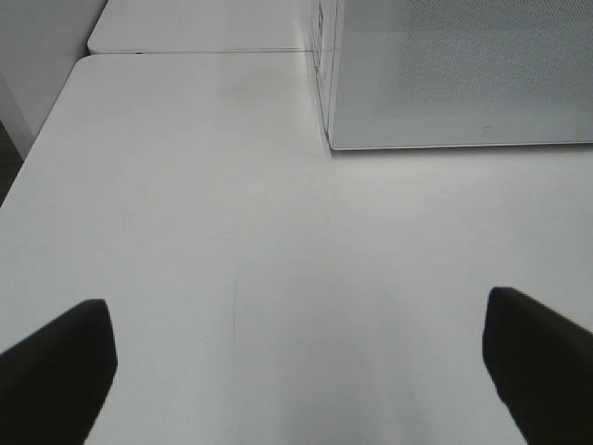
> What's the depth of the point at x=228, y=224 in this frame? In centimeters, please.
Around 48.0 centimeters.
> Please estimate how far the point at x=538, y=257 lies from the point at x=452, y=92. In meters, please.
Just about 0.187 meters.
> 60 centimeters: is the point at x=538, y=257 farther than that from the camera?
No.
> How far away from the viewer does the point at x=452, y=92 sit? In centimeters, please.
Close to 48.5 centimeters.
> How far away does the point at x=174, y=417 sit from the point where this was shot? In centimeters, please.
35.0 centimeters, roughly.
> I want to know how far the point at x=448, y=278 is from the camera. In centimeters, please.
It's roughly 43.5 centimeters from the lens.
